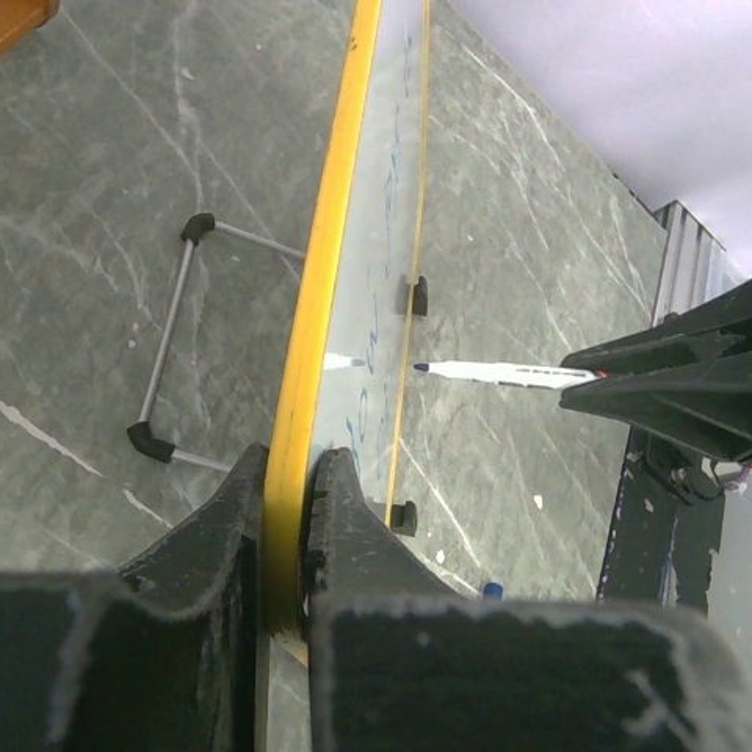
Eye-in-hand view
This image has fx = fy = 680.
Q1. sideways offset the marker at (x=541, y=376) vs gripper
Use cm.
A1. right: 9.9 centimeters

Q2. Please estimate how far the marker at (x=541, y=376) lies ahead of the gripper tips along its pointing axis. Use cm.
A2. 10.7 centimeters

